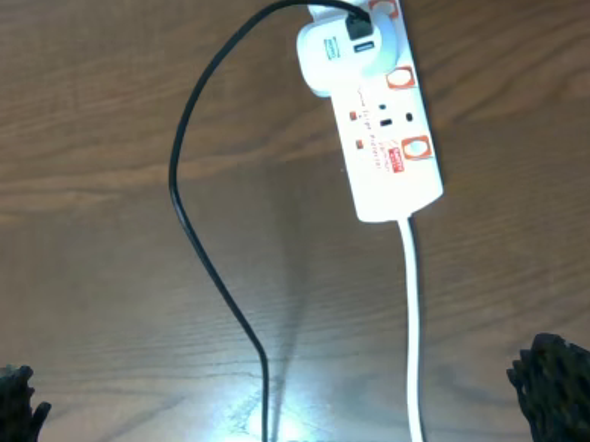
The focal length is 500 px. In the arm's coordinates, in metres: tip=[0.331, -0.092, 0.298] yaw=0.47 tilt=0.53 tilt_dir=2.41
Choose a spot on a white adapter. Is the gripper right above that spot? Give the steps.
White adapter: pixel (355, 61)
Where the gripper would land: (337, 279)
Error right in the picture: about 0.016 m
Error up in the picture: about 0.155 m
Picture right, in the arm's axes = (cos(yaw), sin(yaw)) = (cos(0.47), sin(0.47)) = (0.892, 0.453)
Picture up, in the arm's axes = (-sin(yaw), cos(yaw)) = (-0.453, 0.892)
Move = error right * picture right + error up * picture up = 0.016 * (0.892, 0.453) + 0.155 * (-0.453, 0.892) = (-0.056, 0.146) m
Target = tip + move = (0.331, -0.092) + (-0.056, 0.146) = (0.275, 0.054) m
Length of the move = sqrt((-0.056)^2 + 0.146^2) = 0.156 m
Lined up (within 0.02 m)? 0.156 >= 0.02, so no
